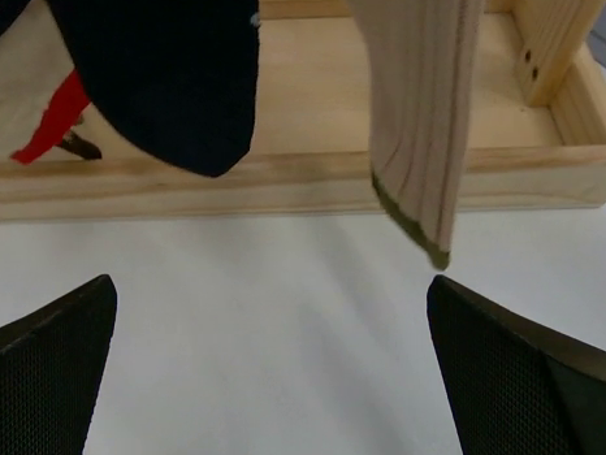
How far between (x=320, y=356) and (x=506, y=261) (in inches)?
5.64

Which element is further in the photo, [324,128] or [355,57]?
[355,57]

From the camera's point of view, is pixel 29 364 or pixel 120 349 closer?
pixel 29 364

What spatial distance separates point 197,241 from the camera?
355 millimetres

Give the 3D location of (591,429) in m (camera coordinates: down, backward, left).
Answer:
(0.030, -0.076, -0.043)

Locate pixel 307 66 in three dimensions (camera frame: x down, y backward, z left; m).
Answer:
(-0.139, -0.445, -0.004)

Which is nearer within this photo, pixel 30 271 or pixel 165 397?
pixel 165 397

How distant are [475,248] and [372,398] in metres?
0.128

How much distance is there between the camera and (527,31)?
45.1 cm

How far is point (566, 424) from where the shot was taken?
83mm

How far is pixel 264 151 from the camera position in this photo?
1.292ft

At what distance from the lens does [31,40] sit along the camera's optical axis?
209 mm

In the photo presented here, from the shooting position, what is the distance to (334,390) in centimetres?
30.1

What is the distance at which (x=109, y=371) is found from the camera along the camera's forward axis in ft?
1.002

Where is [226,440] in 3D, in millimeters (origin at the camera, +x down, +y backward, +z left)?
(120, -285, 43)

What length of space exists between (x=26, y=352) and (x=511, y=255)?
0.322 meters

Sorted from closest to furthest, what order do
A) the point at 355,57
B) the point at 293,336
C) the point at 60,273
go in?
the point at 293,336 < the point at 60,273 < the point at 355,57

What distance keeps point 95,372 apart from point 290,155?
0.732 ft

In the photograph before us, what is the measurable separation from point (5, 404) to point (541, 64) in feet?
1.372

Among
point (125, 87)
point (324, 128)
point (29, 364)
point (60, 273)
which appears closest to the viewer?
point (29, 364)

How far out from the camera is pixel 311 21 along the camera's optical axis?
1.567 ft

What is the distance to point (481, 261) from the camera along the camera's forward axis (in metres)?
0.349

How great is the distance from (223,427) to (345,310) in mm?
103
